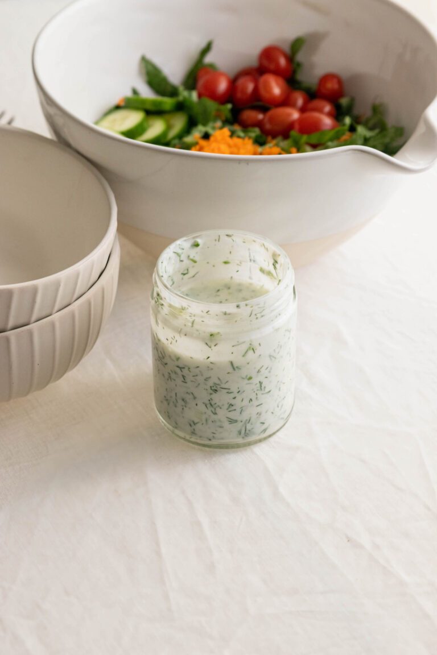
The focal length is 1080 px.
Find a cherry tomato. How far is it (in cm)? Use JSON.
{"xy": [314, 122], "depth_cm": 72.5}
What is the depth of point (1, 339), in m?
0.56
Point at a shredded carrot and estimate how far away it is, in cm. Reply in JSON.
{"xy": [234, 145], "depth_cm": 68.8}
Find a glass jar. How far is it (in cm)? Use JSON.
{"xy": [223, 338], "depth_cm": 56.2}
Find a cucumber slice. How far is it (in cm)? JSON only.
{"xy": [151, 103], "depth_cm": 74.3}
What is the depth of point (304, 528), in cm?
56.3
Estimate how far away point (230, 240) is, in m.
0.60
